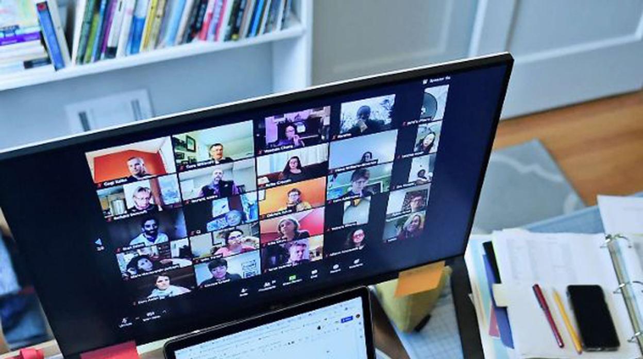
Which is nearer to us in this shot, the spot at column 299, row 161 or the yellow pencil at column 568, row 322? spot at column 299, row 161
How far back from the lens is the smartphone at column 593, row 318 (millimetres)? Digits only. 1965
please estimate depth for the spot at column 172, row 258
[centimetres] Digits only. 169.2
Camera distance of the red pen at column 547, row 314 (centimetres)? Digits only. 196.8
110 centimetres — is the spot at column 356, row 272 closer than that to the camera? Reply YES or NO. NO
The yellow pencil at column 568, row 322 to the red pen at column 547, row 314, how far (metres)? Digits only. 0.036
